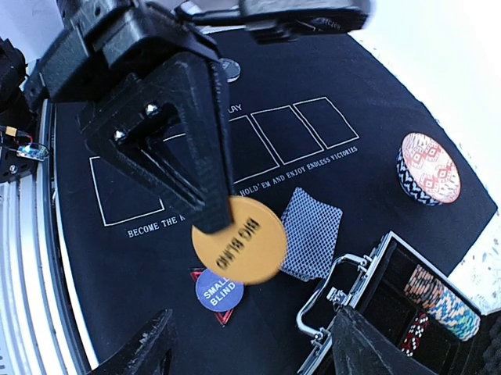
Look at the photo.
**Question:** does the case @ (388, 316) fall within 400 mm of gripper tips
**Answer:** Yes

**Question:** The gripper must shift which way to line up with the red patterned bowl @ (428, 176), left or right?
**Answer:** right

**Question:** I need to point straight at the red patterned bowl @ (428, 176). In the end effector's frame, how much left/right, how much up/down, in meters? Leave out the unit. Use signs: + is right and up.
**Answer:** [0.283, -0.053]

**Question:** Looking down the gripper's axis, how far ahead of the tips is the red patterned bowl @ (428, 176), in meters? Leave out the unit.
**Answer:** 0.272

